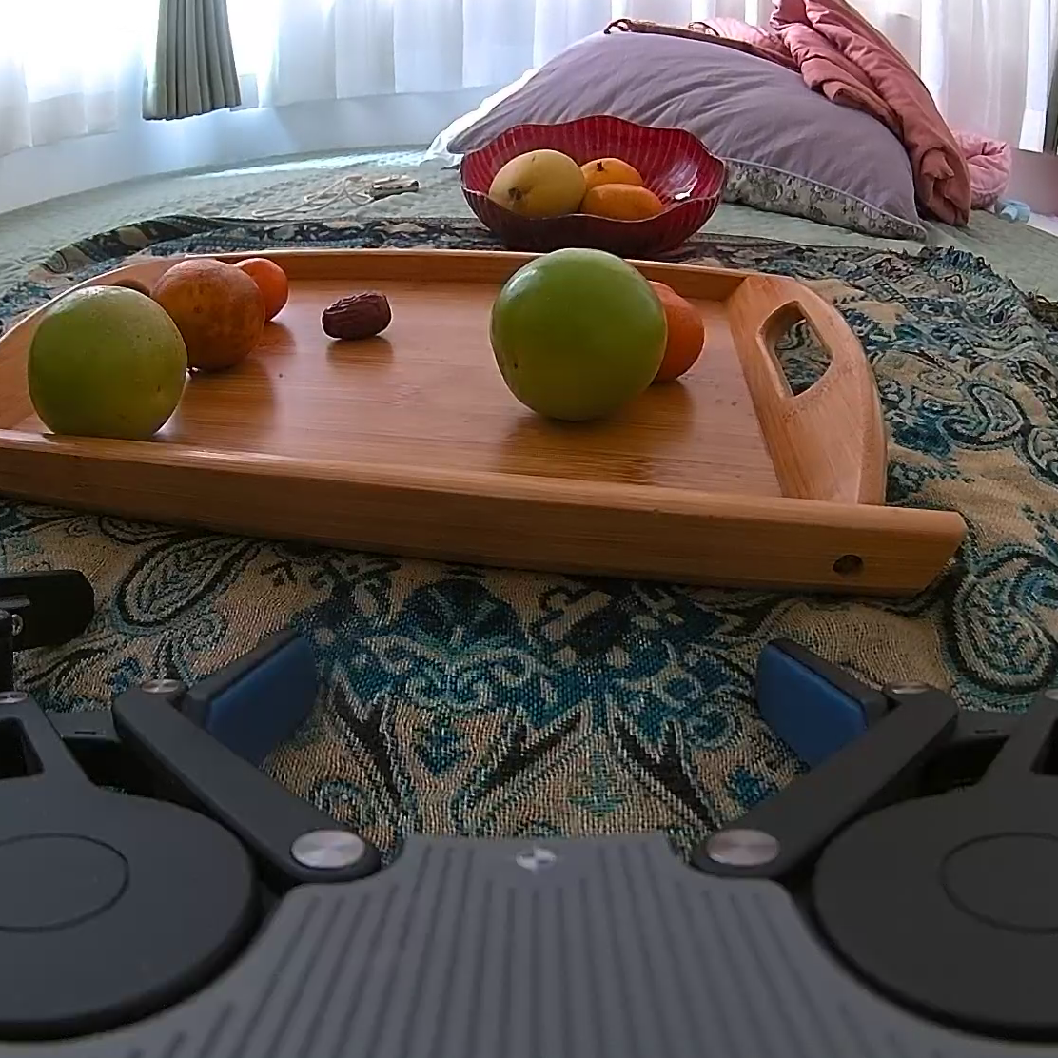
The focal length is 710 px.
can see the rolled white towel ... no
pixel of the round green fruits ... (578, 335)
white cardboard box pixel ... no white cardboard box in view
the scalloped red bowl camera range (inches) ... 19.0
